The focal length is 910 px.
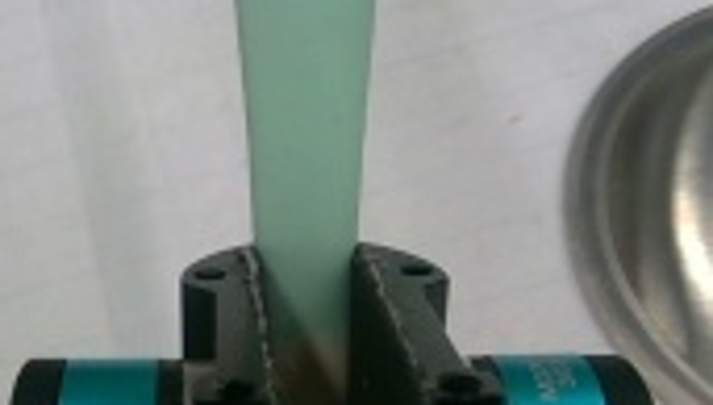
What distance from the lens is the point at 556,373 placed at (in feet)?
0.285

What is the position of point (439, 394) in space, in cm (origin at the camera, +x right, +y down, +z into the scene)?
(0.7, 1.6, 7.8)

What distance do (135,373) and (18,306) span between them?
170 millimetres

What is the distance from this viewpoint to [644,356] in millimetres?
234

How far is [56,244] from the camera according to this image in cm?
24.8

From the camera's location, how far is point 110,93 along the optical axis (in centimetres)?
27.3

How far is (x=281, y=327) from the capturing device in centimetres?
12.1

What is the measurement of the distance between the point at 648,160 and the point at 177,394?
20.1 cm

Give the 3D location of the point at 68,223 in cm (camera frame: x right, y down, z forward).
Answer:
(-8.2, 0.6, 25.1)

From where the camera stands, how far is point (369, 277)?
0.105 meters

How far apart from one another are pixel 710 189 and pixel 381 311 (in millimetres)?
185

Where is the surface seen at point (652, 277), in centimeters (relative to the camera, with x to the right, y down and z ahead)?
(7.4, 2.0, 24.4)

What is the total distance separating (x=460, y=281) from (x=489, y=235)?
0.052 ft

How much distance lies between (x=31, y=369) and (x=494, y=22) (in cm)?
22.5

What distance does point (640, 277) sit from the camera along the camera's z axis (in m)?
0.244

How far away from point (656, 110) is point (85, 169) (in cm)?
16.1

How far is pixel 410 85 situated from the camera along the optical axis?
0.904 feet

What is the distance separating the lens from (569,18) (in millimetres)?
288
